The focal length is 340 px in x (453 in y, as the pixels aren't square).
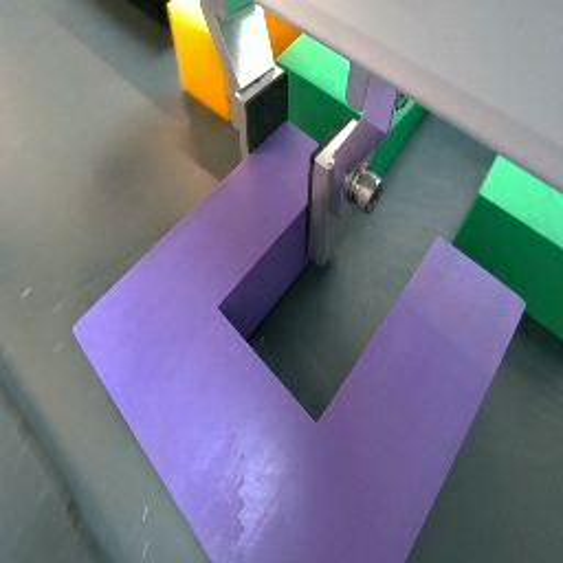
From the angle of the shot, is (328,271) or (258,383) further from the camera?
(328,271)

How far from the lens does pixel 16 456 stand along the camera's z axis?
10.9 cm

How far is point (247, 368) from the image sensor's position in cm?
10.9

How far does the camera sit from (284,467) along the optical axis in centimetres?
9.5

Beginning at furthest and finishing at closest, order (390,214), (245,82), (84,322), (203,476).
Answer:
(390,214) > (245,82) > (84,322) > (203,476)

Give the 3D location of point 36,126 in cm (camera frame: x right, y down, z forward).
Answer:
(-13.5, -6.5, 19.1)

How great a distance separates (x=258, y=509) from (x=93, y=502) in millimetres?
62

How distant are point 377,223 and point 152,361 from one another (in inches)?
4.31

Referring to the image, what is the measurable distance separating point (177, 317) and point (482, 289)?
0.11m

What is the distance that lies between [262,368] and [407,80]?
0.237ft

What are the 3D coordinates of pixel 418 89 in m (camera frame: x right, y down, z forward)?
(0.027, -0.027, 0.065)

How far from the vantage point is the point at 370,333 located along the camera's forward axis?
0.14m

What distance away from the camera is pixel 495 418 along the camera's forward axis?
0.12 meters

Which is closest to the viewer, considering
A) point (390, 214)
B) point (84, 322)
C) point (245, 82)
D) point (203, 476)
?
point (203, 476)

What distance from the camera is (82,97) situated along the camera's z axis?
7.92 inches

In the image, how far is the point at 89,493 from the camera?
11.6 cm

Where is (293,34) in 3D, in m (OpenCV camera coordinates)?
(0.011, -0.110, 0.202)

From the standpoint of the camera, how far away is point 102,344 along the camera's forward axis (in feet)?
0.37

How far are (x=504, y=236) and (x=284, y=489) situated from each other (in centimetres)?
10.9

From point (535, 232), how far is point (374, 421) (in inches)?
3.19

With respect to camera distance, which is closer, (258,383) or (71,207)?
(258,383)

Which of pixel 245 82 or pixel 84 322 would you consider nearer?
pixel 84 322

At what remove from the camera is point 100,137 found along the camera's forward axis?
0.614 ft
